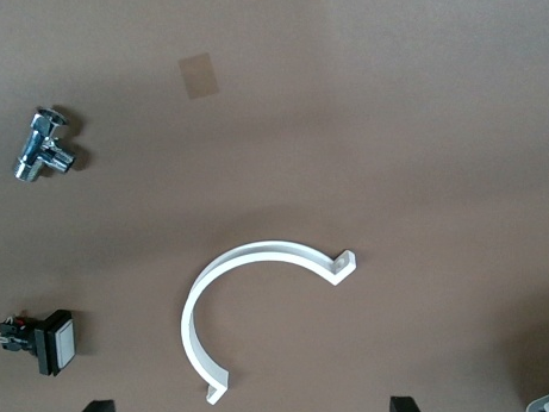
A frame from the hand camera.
how far away is the small square switch at <44, 343> from the point at <510, 391>

It's about 45.5 cm.

Taking the point at <282, 66> as the closer one, how much farther is the point at <4, 407>?

It's 10.3 cm farther away.

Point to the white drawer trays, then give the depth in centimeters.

I don't see the white drawer trays anywhere in the frame.

Tell me if the chrome valve is beyond 20 cm from the camera.

Yes.

